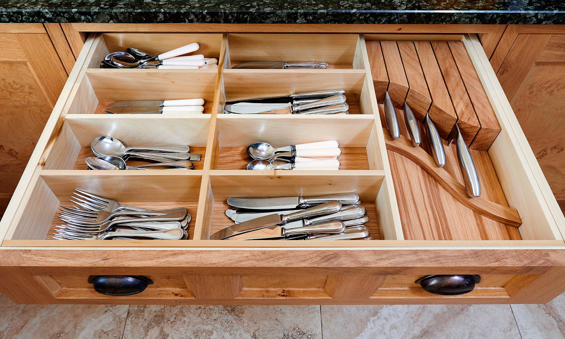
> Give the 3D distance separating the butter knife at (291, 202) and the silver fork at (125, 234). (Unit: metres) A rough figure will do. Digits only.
0.28
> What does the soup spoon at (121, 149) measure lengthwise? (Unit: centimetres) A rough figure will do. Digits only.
18
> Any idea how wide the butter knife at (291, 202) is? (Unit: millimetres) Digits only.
18
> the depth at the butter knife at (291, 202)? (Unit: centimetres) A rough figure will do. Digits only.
78
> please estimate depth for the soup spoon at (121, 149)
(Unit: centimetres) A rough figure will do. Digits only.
84
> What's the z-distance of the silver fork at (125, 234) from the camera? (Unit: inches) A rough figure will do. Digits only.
29
